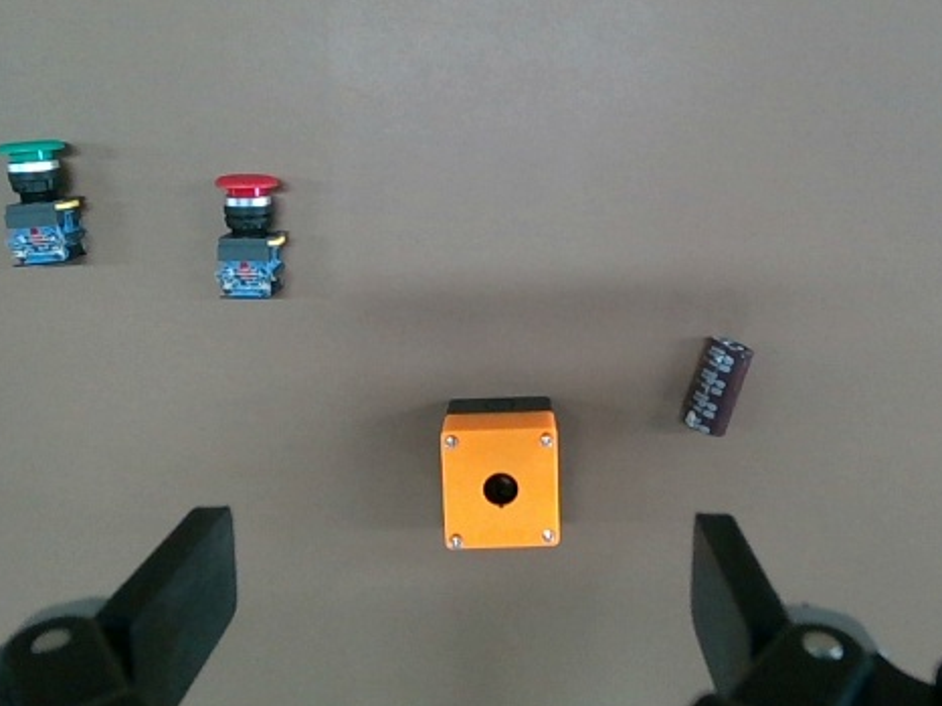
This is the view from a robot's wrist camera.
Is the gripper to the left of the red cap @ (241, 185) in the image? Answer: no
how far in front of the tool tip is the orange box @ (498, 442), along the approach
Answer in mm. Reply in plain English. Answer: Along the gripper's pointing direction, the orange box @ (498, 442) lies ahead of the fingertips by 311 mm.
How far in front of the tool tip does the red cap @ (241, 185) sit along the gripper's axis, ignoring sideways offset (mm)? Reply in plain English. Answer: The fingertips would draw even with the red cap @ (241, 185) after a forward move of 336 mm.
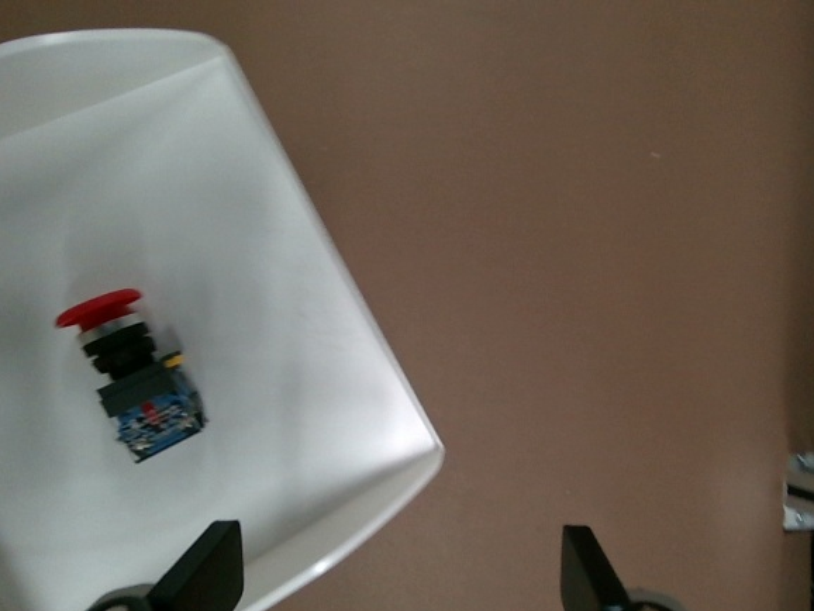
Is the gripper to the left of the red cap @ (106, 309) in the image? Answer: no
how far in front of the tool tip is the red cap @ (106, 309), along the approach
Answer in mm. Reply in plain English. Answer: Along the gripper's pointing direction, the red cap @ (106, 309) lies ahead of the fingertips by 138 mm.
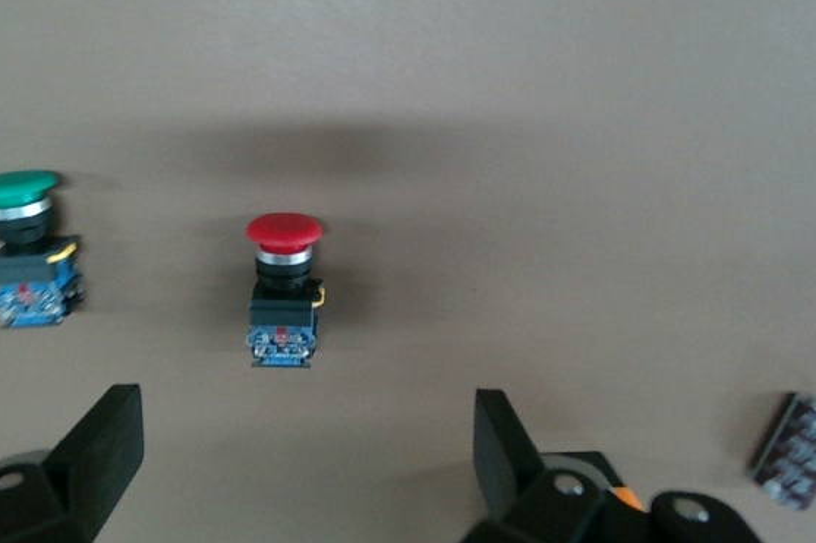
Is the gripper to the left of the green-capped button @ (19, 188) in the image? Answer: no
how far in front of the tool tip is the red cap @ (280, 231), along the approach
Answer in mm. Reply in plain English. Answer: Along the gripper's pointing direction, the red cap @ (280, 231) lies ahead of the fingertips by 129 mm.
